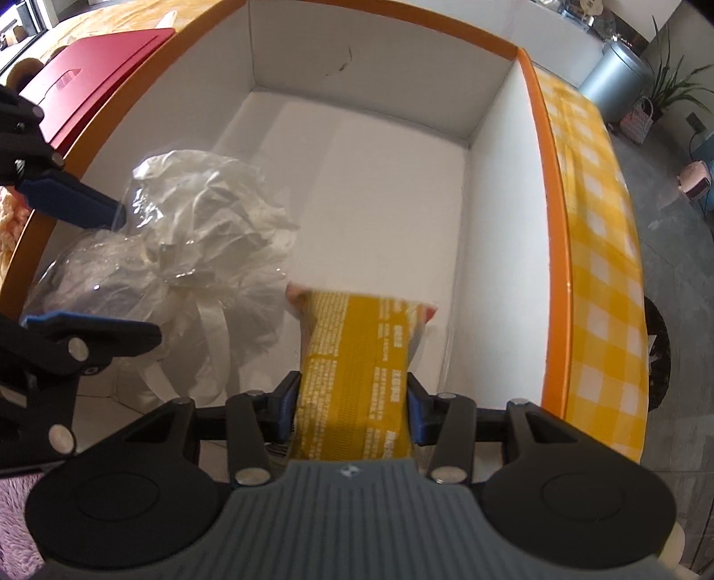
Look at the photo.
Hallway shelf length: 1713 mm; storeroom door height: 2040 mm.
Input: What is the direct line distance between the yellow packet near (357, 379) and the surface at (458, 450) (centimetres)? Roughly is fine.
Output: 6
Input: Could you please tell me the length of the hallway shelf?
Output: 1713 mm
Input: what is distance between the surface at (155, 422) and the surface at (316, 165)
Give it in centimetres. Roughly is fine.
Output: 21
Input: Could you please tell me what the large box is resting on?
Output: A yellow and white checkered cloth
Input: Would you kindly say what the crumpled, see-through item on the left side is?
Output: It looks like a crumpled clear plastic bag or wrapper.
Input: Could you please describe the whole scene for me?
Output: A black gripper is reaching into an open white box with orange edges, with a yellow packet between its fingers. Crumpled clear plastic lies in the box, and another dark gripper is partly visible on the left. Around the box are a checkered cloth, a red object and a grey floor with a plant in the background.
